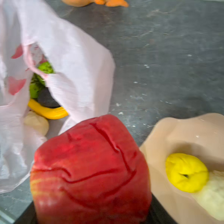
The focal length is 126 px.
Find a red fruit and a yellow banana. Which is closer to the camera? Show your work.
Red fruit: at (92, 166), depth ≈ 6.3 cm
Yellow banana: at (49, 113), depth ≈ 35.4 cm
Comparison: 6.3 < 35.4
Answer: red fruit
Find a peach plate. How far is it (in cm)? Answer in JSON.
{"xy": [197, 128], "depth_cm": 26.1}
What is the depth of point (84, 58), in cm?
18.2
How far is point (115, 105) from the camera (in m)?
0.349
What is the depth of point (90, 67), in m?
0.188
